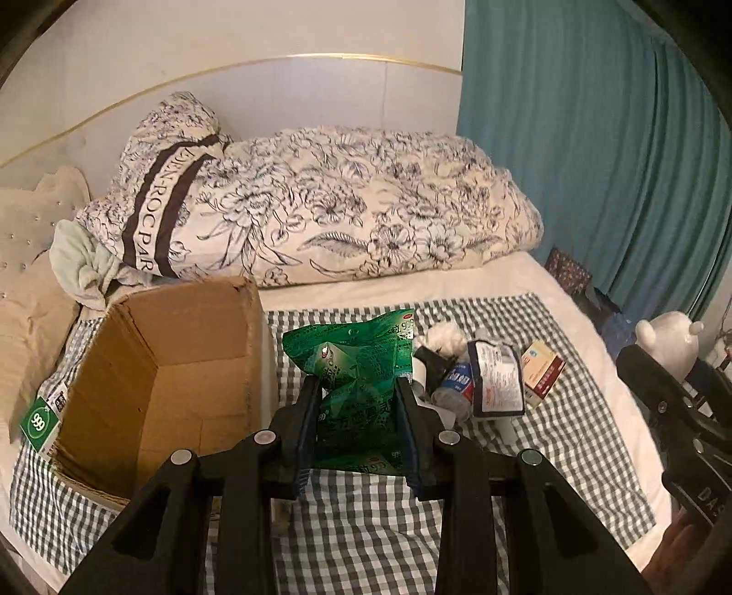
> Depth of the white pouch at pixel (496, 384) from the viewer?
Somewhere near 32.2cm.
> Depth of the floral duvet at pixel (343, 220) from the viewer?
Estimated at 52.6cm.
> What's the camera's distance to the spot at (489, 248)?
The camera is 61.3cm from the spot at (489, 248).
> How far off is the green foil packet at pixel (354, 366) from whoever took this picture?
11.3cm from the camera.
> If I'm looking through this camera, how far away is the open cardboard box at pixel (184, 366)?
I'd estimate 39.2cm.
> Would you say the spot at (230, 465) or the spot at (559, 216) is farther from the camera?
Looks like the spot at (559, 216).
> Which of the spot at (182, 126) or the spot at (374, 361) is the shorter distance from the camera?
The spot at (374, 361).
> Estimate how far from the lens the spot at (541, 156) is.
Roughly 109.3cm.
